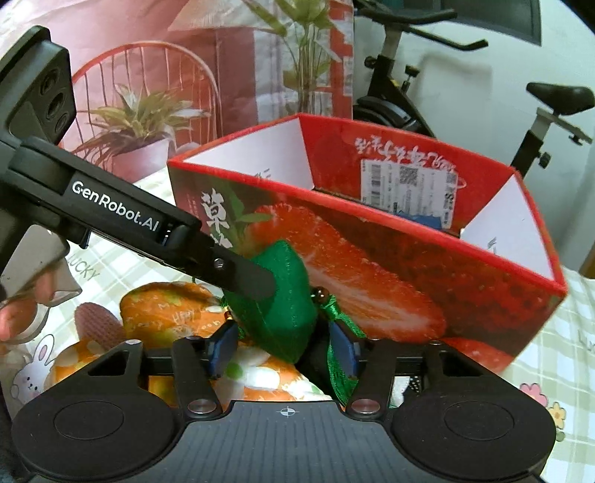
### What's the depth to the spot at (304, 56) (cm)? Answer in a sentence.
The spot at (304, 56) sits 66 cm from the camera.

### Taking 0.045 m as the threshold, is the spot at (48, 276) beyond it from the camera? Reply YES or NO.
YES

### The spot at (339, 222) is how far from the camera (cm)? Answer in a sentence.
From where the picture was taken, the spot at (339, 222) is about 15 cm away.

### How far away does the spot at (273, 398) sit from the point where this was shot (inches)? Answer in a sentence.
The distance from the camera to the spot at (273, 398) is 6 in.

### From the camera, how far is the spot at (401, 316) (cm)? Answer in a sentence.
Seen from the camera, the spot at (401, 316) lies at a depth of 16 cm.

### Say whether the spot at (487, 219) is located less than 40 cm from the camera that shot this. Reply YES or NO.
YES

